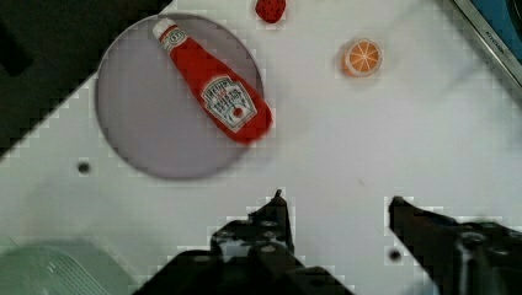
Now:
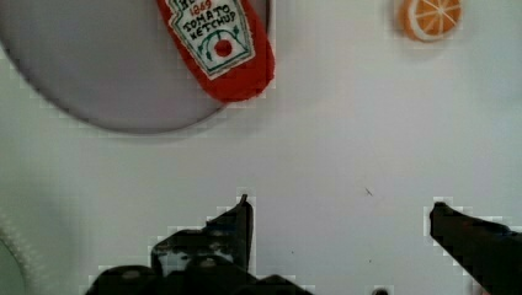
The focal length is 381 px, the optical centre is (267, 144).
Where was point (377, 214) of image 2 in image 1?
[324, 148]
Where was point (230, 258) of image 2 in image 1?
on the gripper
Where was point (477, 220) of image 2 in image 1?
on the gripper
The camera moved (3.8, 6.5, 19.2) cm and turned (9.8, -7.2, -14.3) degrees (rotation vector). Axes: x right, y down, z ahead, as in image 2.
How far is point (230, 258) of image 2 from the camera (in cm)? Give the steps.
Same point in image 1: it moves with the camera, so can't triangulate
Depth by eye ~ 10.9 cm
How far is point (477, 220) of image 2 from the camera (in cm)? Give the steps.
Same point in image 1: it moves with the camera, so can't triangulate
Depth by eye ~ 14.1 cm
